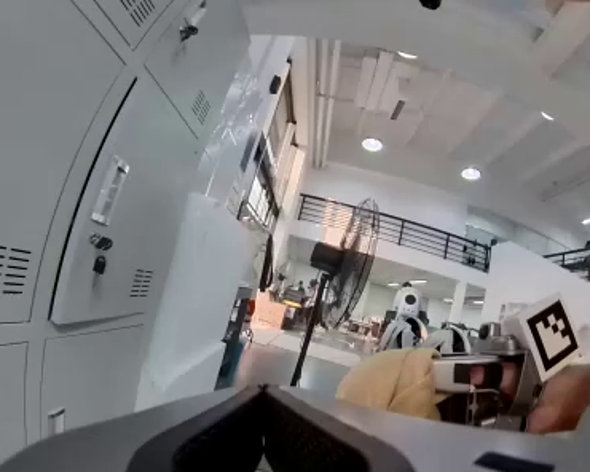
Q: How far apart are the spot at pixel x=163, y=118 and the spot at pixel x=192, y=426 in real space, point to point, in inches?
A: Around 20.5 in, point to point.
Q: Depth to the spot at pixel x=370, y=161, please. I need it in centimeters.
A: Around 624.7 cm.
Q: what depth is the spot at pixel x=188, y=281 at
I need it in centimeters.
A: Its depth is about 57.1 cm.
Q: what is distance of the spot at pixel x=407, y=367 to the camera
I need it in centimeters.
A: Its depth is about 20.0 cm.
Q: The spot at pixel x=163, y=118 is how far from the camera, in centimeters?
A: I'd estimate 41.9 cm.
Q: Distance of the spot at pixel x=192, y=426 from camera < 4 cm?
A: no
